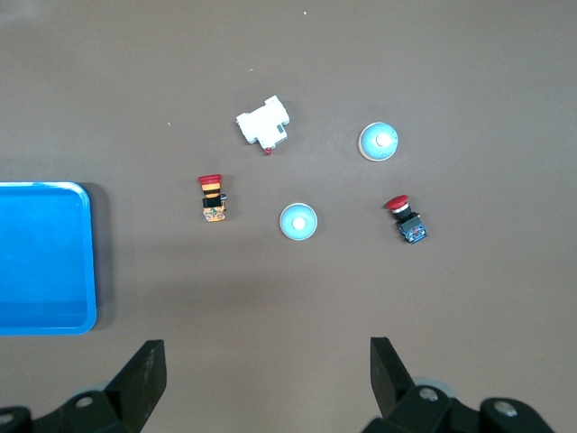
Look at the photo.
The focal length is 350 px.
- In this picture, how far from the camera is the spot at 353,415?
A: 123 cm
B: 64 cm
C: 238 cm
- B
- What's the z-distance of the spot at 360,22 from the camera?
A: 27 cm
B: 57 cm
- B
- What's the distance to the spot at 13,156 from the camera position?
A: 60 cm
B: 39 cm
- A
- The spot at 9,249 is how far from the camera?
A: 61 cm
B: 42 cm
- A
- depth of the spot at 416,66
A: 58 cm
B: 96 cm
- A
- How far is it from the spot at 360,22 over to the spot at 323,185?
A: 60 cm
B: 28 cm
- B
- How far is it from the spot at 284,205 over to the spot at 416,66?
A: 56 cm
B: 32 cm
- B
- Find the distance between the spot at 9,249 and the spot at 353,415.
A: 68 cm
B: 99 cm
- A
